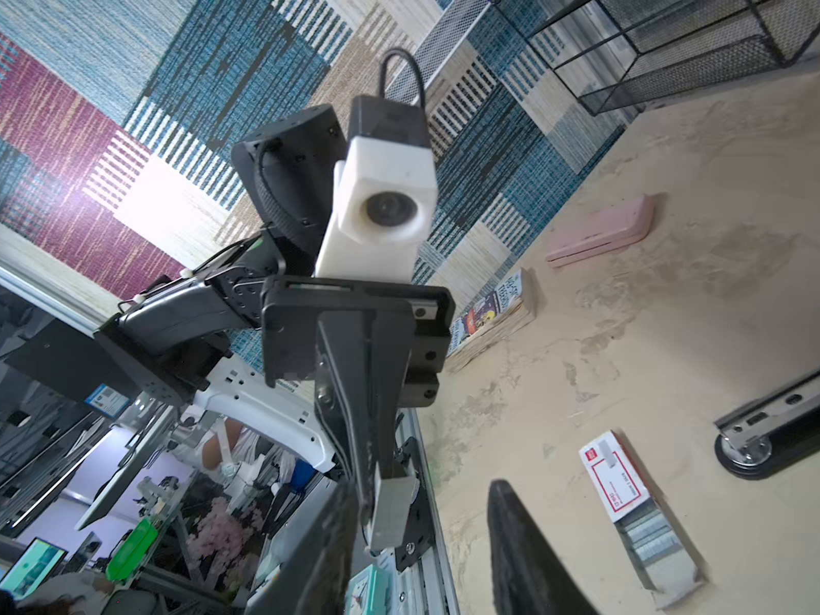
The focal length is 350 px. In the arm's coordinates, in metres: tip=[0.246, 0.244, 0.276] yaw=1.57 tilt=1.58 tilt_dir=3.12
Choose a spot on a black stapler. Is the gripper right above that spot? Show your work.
Black stapler: pixel (813, 411)
Going straight down, the gripper lands: below the picture
Offset right in the picture ≈ 0.124 m
Offset up in the picture ≈ 0.112 m
Picture right, in the arm's axes = (cos(yaw), sin(yaw)) = (cos(1.57), sin(1.57)) = (0.001, 1.000)
Picture up, in the arm's axes = (-sin(yaw), cos(yaw)) = (-1.000, 0.001)
Move = offset right × picture right + offset up × picture up = 0.124 × (0.001, 1.000) + 0.112 × (-1.000, 0.001) = (-0.112, 0.124) m
Target = tip + move = (0.246, 0.244) + (-0.112, 0.124) = (0.134, 0.368) m
Length of the move = √((-0.112)² + 0.124²) = 0.167 m
Lined up (within 0.02 m)? 0.167 ≥ 0.02, so no
